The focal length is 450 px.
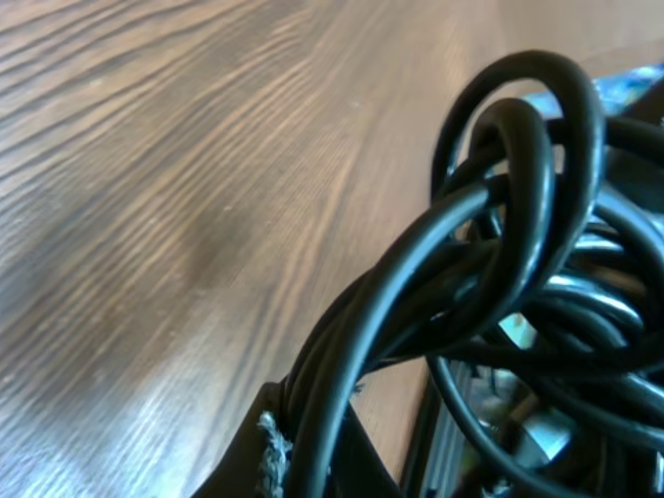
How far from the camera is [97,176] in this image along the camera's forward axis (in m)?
0.159

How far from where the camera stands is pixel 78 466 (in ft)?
0.475

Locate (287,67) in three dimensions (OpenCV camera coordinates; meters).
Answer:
(-0.027, -0.107, 0.262)

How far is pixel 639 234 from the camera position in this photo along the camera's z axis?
94 millimetres

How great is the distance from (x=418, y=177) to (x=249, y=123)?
0.226m

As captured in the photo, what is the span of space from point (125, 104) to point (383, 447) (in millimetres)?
276

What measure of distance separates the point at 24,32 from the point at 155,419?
5.67 inches

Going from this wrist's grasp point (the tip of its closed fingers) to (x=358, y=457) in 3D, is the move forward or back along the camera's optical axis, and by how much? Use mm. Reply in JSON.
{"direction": "back", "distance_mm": 31}

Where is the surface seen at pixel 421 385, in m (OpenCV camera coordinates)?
(0.075, 0.116, 0.385)

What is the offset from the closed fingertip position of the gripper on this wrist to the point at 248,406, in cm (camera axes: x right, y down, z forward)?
(-3.5, 4.1, 11.8)

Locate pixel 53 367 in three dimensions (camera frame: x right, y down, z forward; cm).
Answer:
(-9.1, 3.8, 14.1)

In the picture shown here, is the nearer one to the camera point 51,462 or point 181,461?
point 51,462

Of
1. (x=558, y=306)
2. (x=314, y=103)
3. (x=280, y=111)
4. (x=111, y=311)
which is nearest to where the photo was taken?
(x=558, y=306)

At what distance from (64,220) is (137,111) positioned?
5.4 cm

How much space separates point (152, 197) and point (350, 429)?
139 mm

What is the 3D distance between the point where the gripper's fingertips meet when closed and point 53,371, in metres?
0.097

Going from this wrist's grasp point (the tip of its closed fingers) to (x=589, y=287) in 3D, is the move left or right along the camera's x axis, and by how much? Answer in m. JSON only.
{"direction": "right", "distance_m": 0.061}

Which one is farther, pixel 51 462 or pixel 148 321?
pixel 148 321

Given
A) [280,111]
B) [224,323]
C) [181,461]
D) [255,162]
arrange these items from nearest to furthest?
[181,461] < [224,323] < [255,162] < [280,111]

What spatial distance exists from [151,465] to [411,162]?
0.321m

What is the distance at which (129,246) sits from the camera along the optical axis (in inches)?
6.59

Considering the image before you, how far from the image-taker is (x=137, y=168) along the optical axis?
173mm

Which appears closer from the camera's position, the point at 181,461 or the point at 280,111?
the point at 181,461

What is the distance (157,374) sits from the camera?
6.81 inches

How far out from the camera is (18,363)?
0.435 feet

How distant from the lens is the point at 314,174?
10.91 inches

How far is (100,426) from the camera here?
5.99 inches
